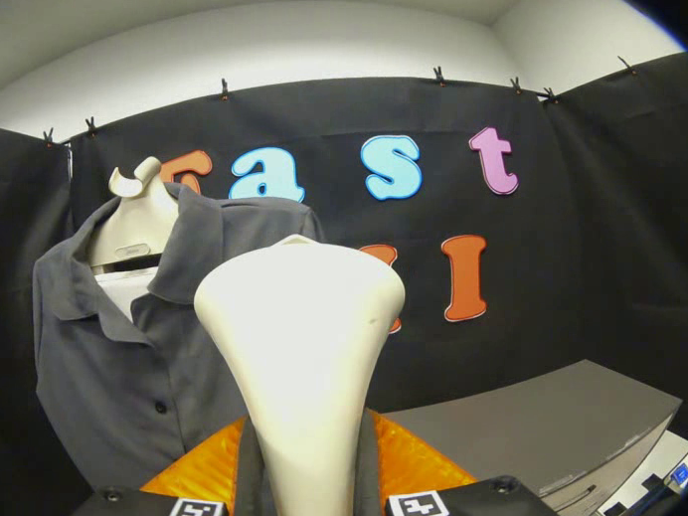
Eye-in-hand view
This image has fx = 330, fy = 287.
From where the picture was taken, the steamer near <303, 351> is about 0.117 m away.
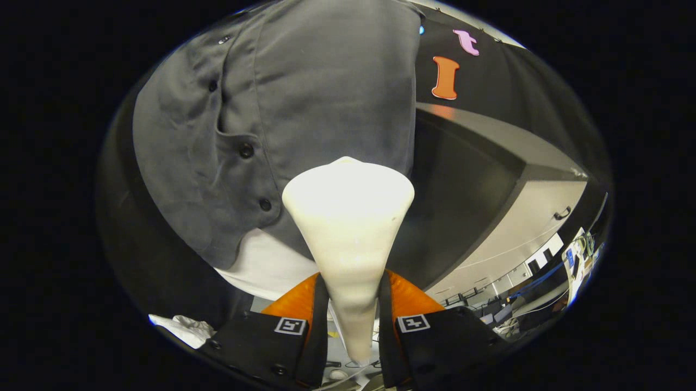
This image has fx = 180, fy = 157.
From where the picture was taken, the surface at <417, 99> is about 0.696 m away.
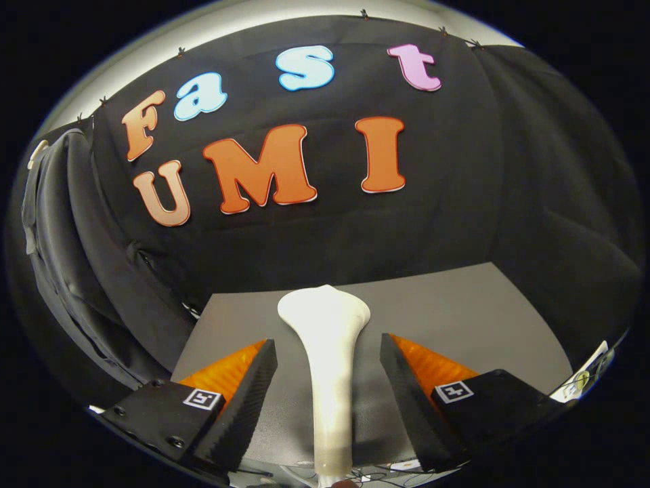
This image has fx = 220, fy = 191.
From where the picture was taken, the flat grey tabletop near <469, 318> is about 0.265 m away.
